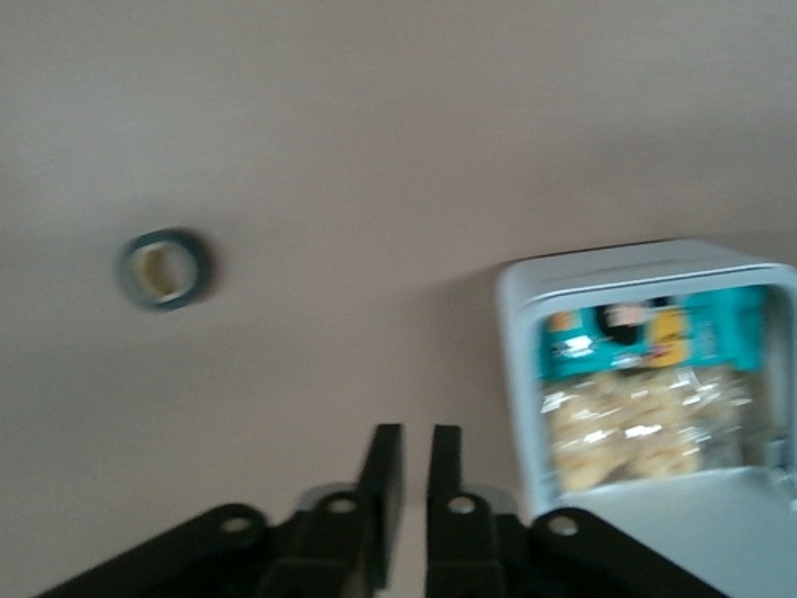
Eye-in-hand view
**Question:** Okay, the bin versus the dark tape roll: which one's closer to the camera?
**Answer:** the bin

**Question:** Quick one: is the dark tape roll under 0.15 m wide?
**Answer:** yes

